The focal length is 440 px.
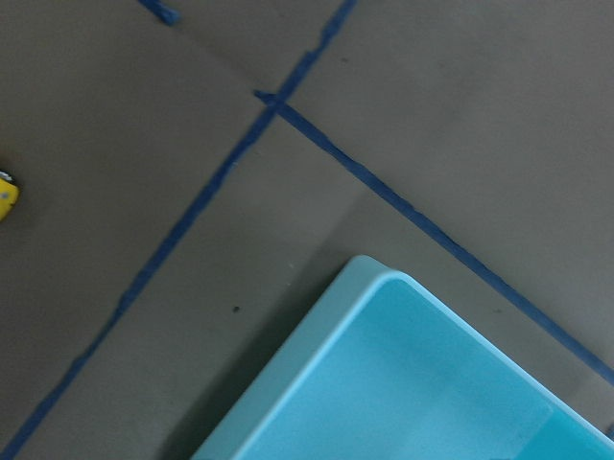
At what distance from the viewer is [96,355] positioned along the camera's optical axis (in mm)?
347

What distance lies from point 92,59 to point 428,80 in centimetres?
24.0

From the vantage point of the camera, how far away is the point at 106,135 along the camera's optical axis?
0.319 metres

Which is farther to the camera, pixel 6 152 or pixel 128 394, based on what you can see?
pixel 128 394

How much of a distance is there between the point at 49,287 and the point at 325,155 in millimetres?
232

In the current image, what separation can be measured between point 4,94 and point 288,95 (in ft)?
0.656

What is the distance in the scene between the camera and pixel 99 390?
0.352 meters

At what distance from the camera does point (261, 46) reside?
0.315 meters

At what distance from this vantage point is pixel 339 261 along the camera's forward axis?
0.344 m

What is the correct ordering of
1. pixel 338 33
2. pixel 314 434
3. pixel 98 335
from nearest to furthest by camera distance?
pixel 338 33 < pixel 98 335 < pixel 314 434

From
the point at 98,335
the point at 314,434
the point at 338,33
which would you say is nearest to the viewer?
the point at 338,33

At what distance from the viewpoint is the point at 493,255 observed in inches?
13.81

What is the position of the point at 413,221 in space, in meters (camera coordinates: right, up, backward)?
(0.081, 0.005, -0.342)

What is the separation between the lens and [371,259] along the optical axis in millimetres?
338

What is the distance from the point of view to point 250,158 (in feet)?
1.074

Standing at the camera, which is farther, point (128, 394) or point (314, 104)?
point (128, 394)

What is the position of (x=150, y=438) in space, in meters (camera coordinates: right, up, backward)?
(-0.129, -0.172, -0.361)

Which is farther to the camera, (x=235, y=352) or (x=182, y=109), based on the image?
(x=235, y=352)

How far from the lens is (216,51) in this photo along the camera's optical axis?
31.4 cm

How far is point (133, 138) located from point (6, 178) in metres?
0.095

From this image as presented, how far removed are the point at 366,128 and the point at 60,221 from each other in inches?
9.33

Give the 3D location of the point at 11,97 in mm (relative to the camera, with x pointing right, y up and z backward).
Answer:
(-209, 93, -311)

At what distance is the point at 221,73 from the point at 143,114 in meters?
0.063
